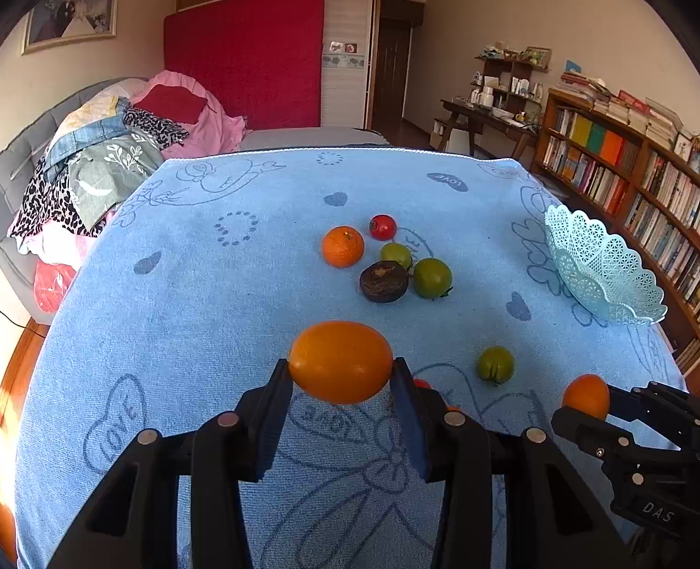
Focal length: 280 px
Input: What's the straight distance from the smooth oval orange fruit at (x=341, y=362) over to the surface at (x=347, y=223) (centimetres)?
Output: approx. 23.2 cm
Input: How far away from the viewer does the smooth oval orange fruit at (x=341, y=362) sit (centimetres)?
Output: approx. 10.3 cm
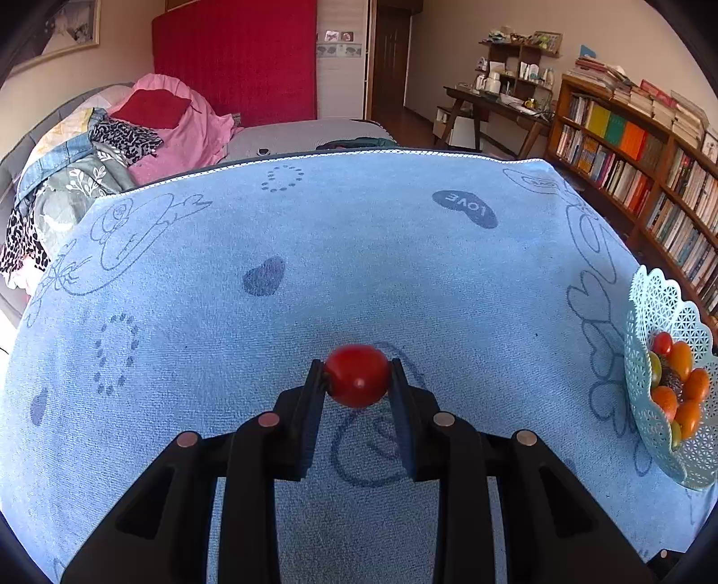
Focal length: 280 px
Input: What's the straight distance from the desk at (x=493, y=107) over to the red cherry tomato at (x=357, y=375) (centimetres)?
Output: approx. 208.1 cm
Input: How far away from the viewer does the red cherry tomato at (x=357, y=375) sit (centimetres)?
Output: approx. 10.8 cm
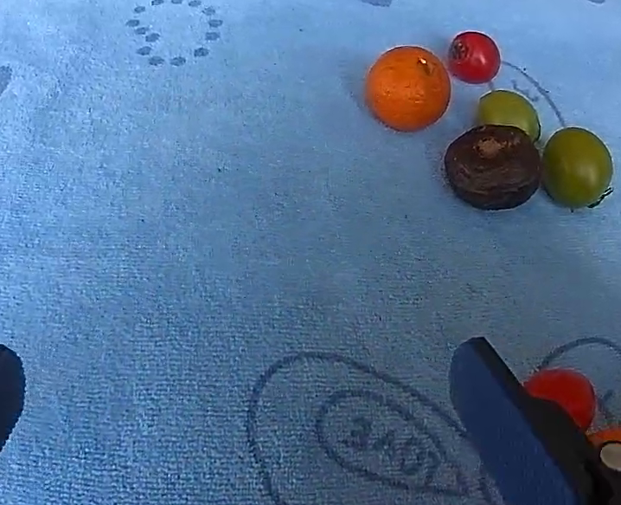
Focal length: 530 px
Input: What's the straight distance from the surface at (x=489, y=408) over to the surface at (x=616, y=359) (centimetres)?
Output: approx. 12.1 cm
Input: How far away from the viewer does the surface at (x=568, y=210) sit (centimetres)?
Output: approx. 22.5 cm
